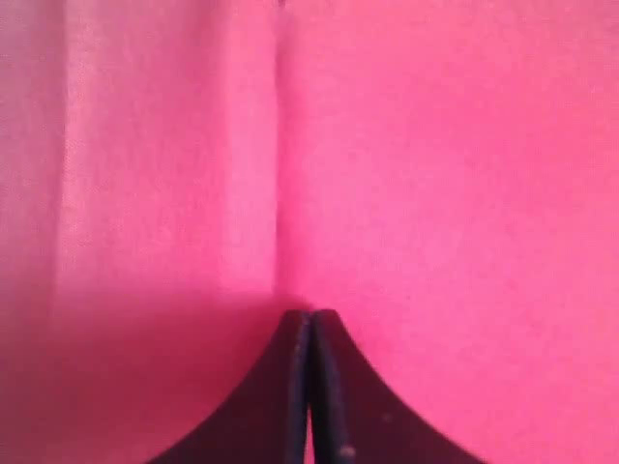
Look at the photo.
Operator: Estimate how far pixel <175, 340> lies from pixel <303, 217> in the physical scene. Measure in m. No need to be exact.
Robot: 0.05 metres
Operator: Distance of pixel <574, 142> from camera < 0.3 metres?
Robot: yes
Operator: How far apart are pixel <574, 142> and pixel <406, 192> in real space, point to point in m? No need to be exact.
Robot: 0.05 metres
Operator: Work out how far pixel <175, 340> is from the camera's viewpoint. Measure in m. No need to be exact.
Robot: 0.12 metres
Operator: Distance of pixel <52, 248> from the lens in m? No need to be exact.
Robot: 0.12 metres
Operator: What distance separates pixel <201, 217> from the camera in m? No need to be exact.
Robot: 0.13 metres
